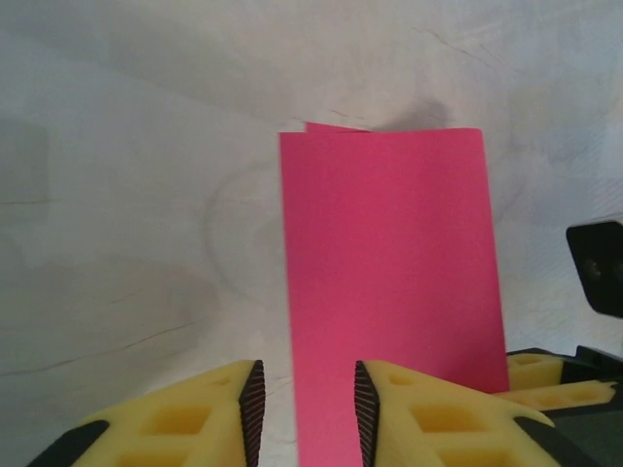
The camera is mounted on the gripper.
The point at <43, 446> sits 80 millimetres from the camera.
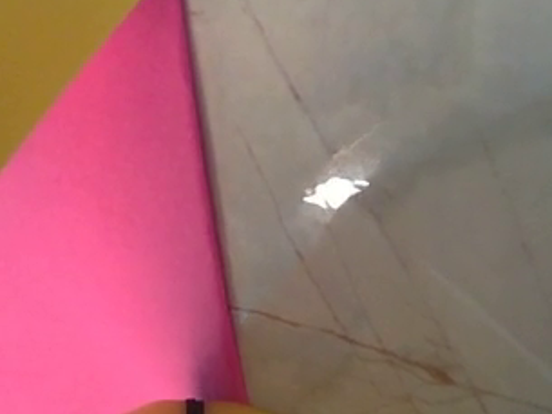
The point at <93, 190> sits 88 millimetres from the camera.
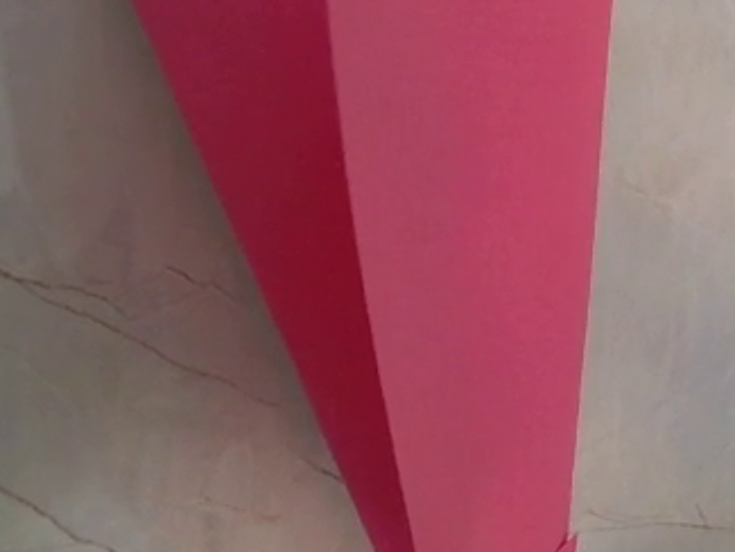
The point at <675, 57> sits 146 millimetres from the camera.
